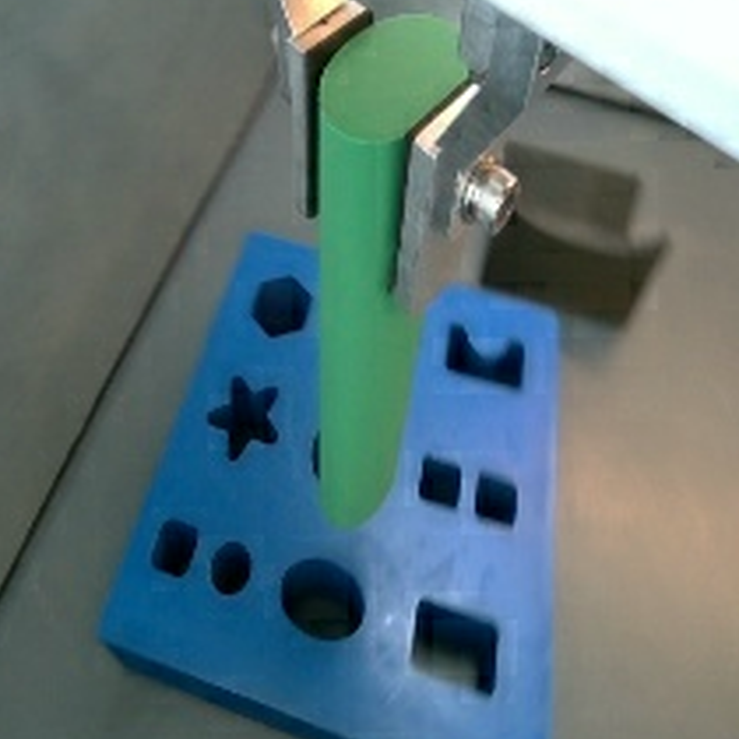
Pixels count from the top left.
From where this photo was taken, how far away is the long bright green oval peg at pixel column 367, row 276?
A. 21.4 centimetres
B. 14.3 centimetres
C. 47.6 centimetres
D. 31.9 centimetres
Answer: B
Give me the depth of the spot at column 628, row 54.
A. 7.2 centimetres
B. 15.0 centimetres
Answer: A
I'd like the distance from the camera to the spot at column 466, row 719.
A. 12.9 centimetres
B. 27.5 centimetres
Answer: B
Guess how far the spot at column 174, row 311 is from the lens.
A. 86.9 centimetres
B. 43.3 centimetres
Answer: B
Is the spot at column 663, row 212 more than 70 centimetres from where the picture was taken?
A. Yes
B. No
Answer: B
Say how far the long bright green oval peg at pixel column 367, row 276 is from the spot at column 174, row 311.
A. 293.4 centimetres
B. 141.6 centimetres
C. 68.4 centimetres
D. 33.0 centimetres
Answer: D
